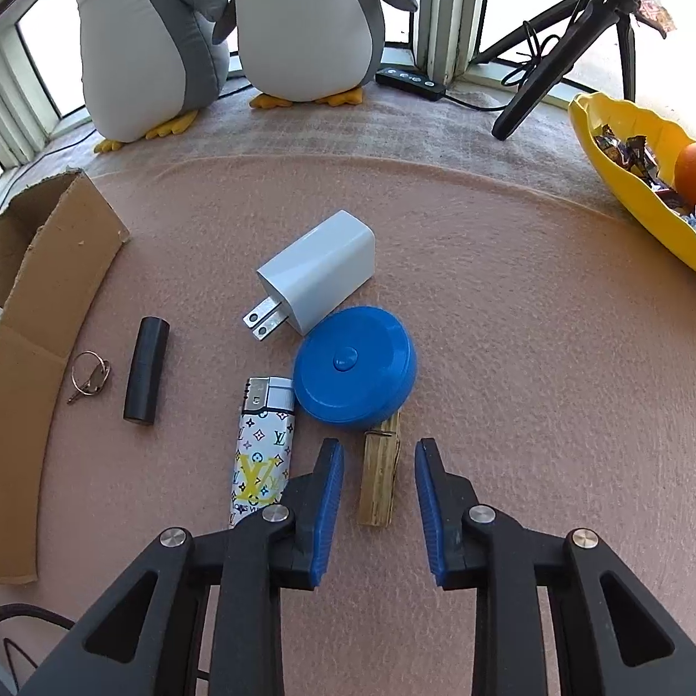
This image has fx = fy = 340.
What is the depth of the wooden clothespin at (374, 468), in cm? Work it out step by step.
True size ≈ 1.3 cm
Edge pixels: (362, 467), (397, 470)
Size in pixels = sqrt((397 - 362)^2 + (470 - 467)^2) = 35 px
Distance = focal length * true size / size in pixels = 340 * 1.3 / 35 = 12.6 cm
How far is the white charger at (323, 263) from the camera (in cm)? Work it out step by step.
True size ≈ 6.3 cm
Edge pixels: (251, 328), (367, 226)
Size in pixels = sqrt((367 - 251)^2 + (328 - 226)^2) = 154 px
Distance = focal length * true size / size in pixels = 340 * 6.3 / 154 = 13.9 cm
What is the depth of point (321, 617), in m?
0.111
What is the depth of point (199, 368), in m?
0.149
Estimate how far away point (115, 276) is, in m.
0.171
